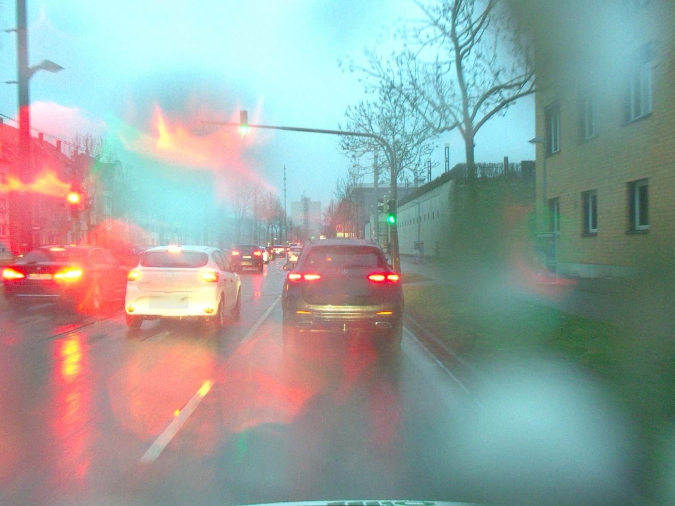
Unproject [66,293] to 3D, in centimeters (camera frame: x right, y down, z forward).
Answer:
(-574, 82, 1452)

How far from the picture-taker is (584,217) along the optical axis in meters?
25.2

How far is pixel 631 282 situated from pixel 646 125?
455cm

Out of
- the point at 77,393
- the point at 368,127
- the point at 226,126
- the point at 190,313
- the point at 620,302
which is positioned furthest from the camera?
the point at 368,127

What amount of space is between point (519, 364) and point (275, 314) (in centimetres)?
346

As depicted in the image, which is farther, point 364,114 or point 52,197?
point 52,197

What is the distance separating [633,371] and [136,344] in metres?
8.01

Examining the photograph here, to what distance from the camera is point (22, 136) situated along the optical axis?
19052mm

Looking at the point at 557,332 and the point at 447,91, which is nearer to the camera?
the point at 557,332

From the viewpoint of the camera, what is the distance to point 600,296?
16861 millimetres

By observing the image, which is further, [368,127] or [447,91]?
[368,127]

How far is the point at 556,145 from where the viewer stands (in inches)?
1156

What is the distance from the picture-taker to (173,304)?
11638mm

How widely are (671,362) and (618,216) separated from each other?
1578 cm

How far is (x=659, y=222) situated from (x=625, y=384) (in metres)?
14.6

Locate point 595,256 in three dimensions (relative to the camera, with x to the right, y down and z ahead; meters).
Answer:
(9.17, 0.11, 24.06)

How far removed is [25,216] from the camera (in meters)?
48.3

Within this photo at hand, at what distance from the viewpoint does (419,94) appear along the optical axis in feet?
56.2

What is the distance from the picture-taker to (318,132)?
81.4ft

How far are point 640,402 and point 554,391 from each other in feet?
3.03

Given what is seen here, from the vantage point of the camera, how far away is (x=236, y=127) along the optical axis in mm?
24727

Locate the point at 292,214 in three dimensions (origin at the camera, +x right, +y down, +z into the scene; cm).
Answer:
(-62, -51, 950)

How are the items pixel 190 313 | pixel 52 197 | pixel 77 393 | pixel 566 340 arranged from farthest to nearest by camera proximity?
pixel 52 197
pixel 190 313
pixel 566 340
pixel 77 393
